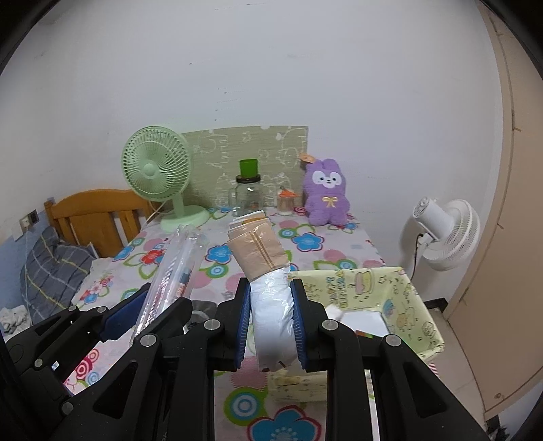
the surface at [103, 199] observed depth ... 0.705 m.
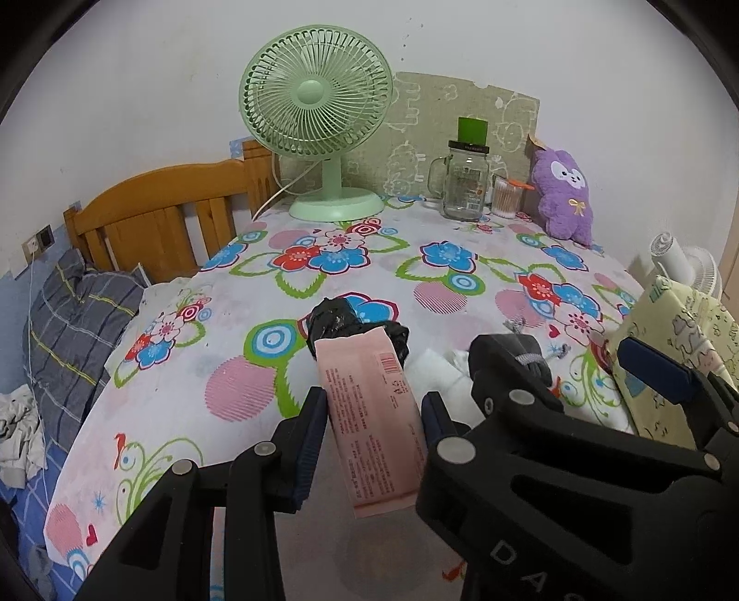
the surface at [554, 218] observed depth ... 0.435 m.
